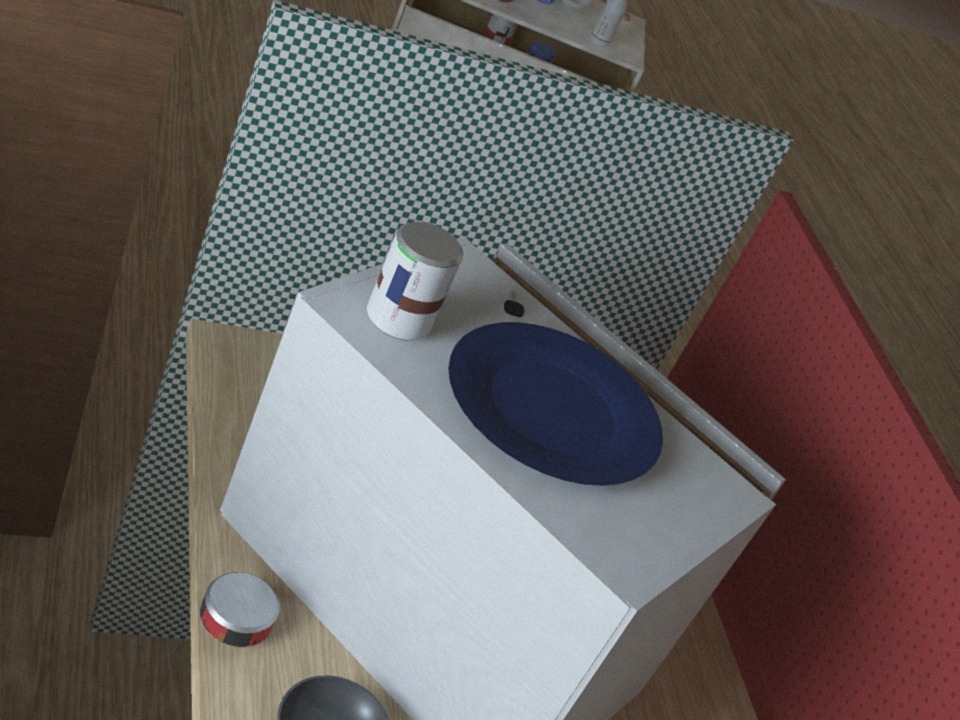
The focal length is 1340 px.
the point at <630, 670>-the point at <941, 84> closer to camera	The point at <630, 670>.
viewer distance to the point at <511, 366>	5 feet.
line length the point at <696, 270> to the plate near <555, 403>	2 feet.
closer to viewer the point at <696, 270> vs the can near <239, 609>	The can near <239, 609>.
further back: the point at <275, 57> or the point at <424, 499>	The point at <275, 57>.
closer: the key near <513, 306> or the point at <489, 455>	The point at <489, 455>.
